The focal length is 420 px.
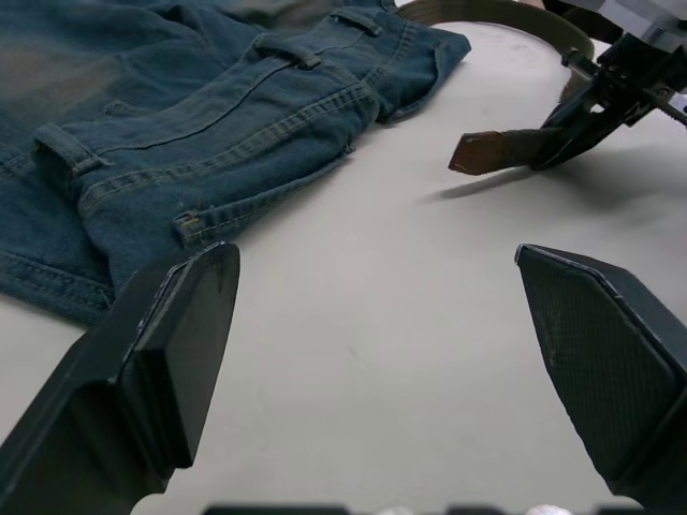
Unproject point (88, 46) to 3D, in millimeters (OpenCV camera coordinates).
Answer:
(-197, -168, 332)

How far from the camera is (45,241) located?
0.203 m

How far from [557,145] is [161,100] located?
0.278 m

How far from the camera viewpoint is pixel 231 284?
0.315 ft

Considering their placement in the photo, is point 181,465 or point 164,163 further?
point 164,163

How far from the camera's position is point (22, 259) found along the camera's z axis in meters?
0.196

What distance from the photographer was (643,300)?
65mm

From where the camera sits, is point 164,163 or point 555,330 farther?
point 164,163

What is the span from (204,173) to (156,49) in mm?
174

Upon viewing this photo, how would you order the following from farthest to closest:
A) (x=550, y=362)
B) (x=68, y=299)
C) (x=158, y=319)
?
(x=68, y=299) → (x=550, y=362) → (x=158, y=319)

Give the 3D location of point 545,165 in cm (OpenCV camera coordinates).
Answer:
(14.8, -6.5, 29.6)

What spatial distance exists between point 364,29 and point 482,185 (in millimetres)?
208

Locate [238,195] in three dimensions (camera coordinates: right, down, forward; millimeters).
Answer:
(-52, -33, 222)

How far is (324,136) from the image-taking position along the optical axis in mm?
268

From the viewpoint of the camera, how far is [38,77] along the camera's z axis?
0.980 feet

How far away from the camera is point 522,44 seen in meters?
0.464

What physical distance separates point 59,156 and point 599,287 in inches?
9.27

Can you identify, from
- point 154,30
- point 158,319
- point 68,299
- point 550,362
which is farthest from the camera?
point 154,30

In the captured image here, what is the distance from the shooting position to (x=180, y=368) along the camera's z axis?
63 millimetres

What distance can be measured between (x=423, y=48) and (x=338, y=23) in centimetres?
8.4

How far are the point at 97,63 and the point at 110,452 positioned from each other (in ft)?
1.124

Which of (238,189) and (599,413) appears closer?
(599,413)

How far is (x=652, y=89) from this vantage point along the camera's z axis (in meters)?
0.250
